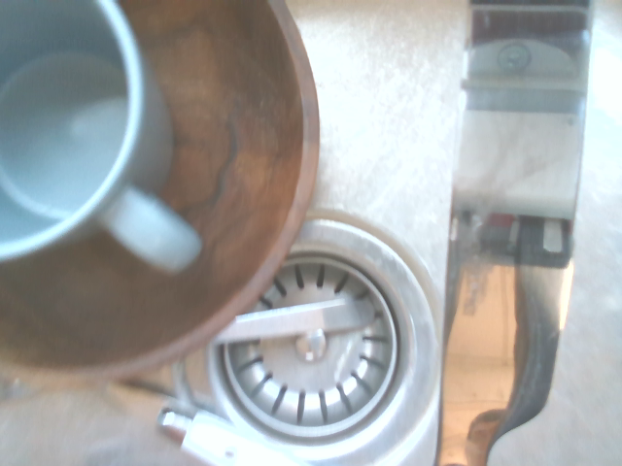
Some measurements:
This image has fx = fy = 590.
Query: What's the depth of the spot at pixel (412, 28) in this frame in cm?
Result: 24.7 centimetres.
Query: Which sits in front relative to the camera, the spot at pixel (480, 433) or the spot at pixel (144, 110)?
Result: The spot at pixel (144, 110).
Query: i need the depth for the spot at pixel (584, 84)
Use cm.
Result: 24.2 centimetres.
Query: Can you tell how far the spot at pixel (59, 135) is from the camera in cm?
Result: 25.2 centimetres.
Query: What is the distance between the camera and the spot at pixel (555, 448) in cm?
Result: 23.5 centimetres.
